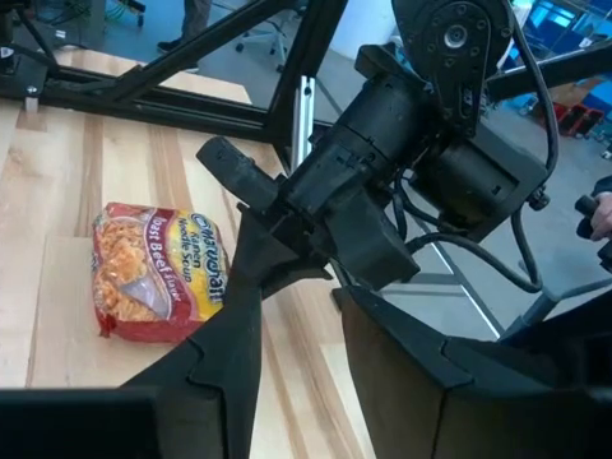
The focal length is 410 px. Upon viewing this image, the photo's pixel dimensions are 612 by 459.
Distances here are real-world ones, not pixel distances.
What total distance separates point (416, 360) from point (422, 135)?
24.5 centimetres

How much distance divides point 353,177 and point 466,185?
7.7cm

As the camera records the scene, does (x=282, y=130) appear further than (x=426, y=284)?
No

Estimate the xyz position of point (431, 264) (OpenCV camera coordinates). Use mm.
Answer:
(644, 182, 2199)

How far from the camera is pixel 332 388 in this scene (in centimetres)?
33.4

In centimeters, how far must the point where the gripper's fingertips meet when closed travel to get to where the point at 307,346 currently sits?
25.9

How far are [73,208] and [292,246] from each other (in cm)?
21.9

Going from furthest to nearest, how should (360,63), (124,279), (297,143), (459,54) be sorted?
1. (297,143)
2. (360,63)
3. (124,279)
4. (459,54)

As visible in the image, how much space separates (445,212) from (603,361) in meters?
0.538

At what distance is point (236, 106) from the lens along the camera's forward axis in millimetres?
599

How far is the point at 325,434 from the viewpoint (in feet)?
0.991

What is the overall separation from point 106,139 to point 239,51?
329.1 cm

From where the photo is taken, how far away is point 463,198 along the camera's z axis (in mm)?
289

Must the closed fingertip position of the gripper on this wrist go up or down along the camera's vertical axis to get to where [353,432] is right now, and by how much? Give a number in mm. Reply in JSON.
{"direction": "down", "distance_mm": 133}

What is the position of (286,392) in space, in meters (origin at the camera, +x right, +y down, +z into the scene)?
(-0.016, 0.124, 0.313)

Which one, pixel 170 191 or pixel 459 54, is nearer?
pixel 459 54

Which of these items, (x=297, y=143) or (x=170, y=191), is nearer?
(x=170, y=191)

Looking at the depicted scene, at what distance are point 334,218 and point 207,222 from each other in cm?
13.0

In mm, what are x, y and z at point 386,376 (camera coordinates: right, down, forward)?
(15, 28, 80)

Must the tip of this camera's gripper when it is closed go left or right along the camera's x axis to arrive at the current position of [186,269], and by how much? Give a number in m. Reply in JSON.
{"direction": "left", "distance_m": 0.089}

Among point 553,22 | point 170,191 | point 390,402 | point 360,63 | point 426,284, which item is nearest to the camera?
point 390,402

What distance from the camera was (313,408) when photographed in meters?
0.313

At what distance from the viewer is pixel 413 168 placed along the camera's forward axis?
0.298 meters

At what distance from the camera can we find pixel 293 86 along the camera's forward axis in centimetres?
55.6

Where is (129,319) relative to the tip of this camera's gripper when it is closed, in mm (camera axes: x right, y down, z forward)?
(-120, 40, 158)

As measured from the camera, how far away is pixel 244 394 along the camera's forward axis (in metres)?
0.074

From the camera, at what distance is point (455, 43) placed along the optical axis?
0.803 feet
